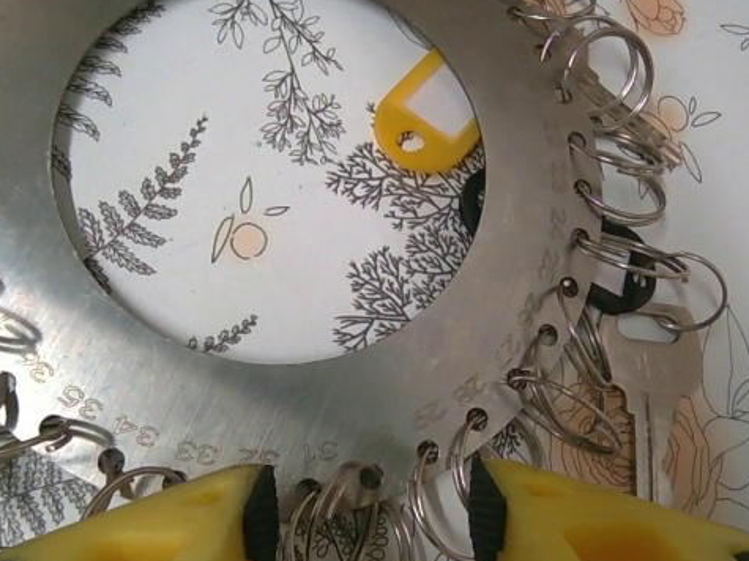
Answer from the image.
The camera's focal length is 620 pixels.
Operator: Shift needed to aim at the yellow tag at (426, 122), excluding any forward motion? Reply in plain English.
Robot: Move the gripper 12 mm right and 41 mm up.
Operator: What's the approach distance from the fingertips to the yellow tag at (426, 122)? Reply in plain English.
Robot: Around 66 mm forward.
